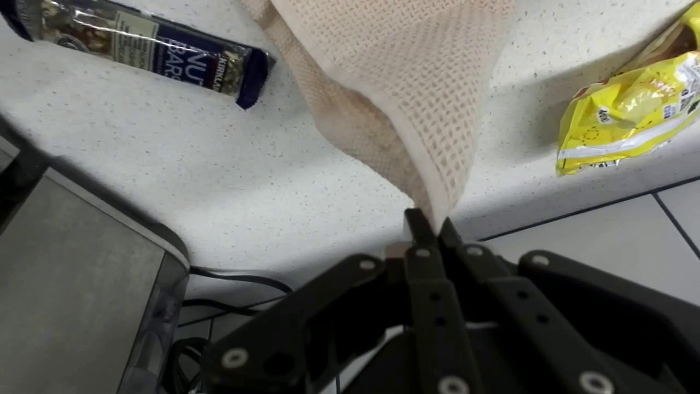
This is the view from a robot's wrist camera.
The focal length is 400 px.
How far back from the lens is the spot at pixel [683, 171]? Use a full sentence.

The depth of the spot at pixel [683, 171] is 17.1 in.

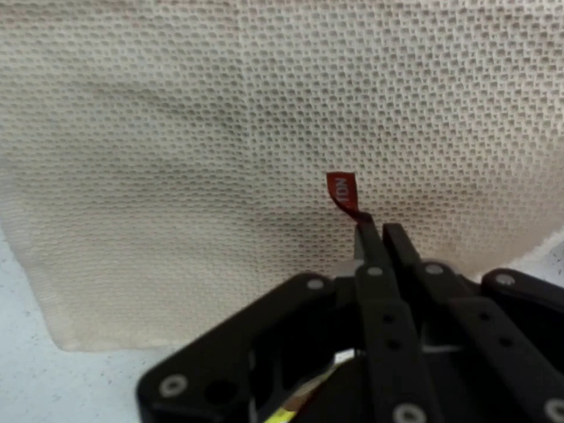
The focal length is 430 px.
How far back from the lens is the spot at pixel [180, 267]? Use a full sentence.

The depth of the spot at pixel [180, 267] is 11.2 in.

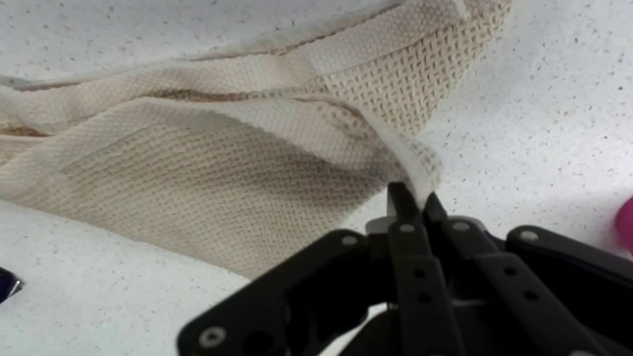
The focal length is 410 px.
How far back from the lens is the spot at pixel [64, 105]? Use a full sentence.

The depth of the spot at pixel [64, 105] is 8.9 in.

